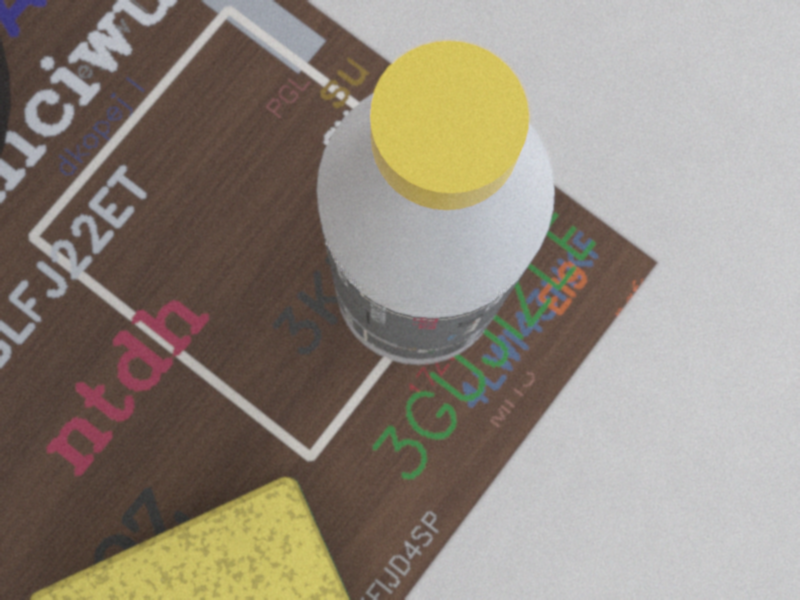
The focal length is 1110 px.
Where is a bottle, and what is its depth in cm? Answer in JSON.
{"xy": [433, 201], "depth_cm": 21.4}
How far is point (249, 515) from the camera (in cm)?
33.6
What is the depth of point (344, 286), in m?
0.293
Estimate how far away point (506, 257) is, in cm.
24.8
